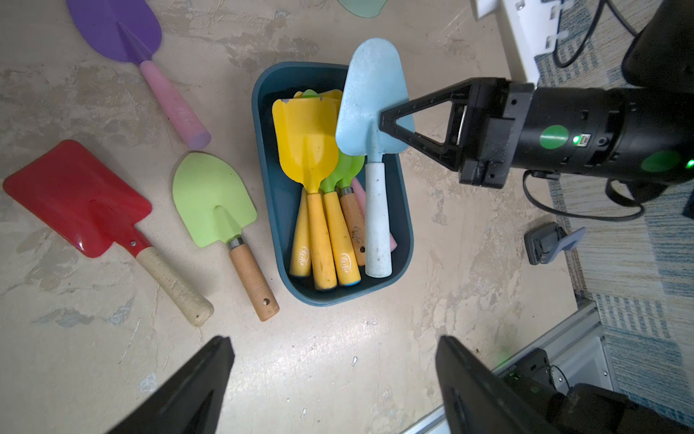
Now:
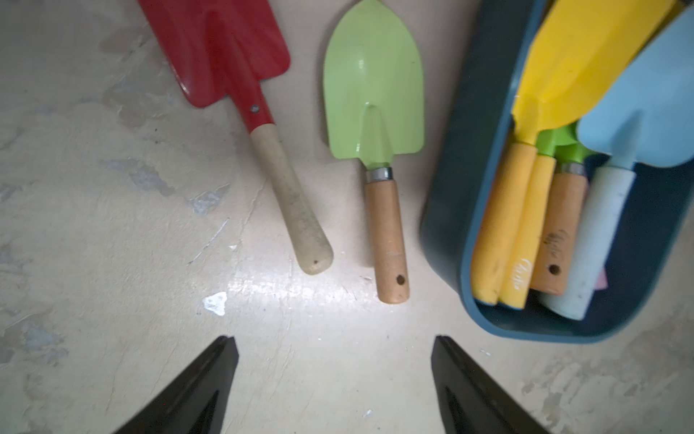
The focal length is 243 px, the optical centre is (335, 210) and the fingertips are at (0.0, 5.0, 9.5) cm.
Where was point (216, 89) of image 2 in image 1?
[105, 242]
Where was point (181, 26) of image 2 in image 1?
[70, 217]
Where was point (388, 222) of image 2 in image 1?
[246, 270]
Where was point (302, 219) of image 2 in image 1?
[182, 294]
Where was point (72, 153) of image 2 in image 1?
[9, 326]
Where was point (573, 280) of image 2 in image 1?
[370, 250]
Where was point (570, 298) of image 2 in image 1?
[373, 263]
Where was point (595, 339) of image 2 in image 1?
[394, 280]
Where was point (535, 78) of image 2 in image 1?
[301, 158]
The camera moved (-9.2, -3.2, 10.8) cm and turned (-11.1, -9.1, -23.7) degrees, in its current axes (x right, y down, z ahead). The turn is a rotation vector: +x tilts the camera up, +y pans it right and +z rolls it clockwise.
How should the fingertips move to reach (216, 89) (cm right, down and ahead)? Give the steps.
Match in image 1: (105, 242)
Lens distortion: small
With the camera's turn undone = (105, 242) rotated by (11.1, 9.1, 23.7) degrees = (178, 116)
Disparity in x = 178 − 216 = -38 px
Pixels from centre = 178 − 335 = -157 px
Depth = (focal length × move right − pixels from centre × move ahead) ÷ disparity = (243 × (-9.2) − (-157) × 10.8) ÷ (-38) = (-2235.6 − (-1695.6)) ÷ (-38) = -540 ÷ (-38) = 14.2 cm
Right of the camera ≈ -7.0 cm
Down from the camera ≈ -6.6 cm
From the fingertips = (right, down, depth) − fingertips = (-7.0, -6.6, 14.2) − (0.0, 5.0, 9.5) = (-7.0, -11.6, 4.7) cm
Between the fingers? no
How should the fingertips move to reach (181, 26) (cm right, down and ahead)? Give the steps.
Match in image 1: (70, 217)
Lens distortion: small, but non-square pixels can throw off triangulation
Depth by eye ≈ 13.1 cm
Right of the camera ≈ -8.3 cm
Down from the camera ≈ -9.3 cm
From the fingertips = (right, down, depth) − fingertips = (-8.3, -9.3, 13.1) − (0.0, 5.0, 9.5) = (-8.3, -14.3, 3.6) cm
Between the fingers? no
